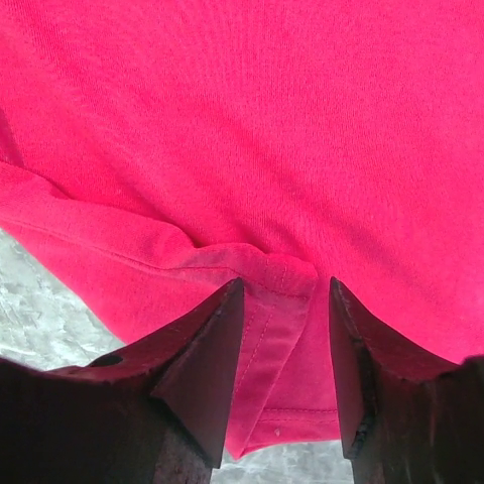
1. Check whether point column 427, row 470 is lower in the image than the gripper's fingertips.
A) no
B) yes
B)
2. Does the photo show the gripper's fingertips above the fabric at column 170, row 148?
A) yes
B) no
B)
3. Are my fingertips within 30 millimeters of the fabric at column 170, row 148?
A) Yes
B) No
B)
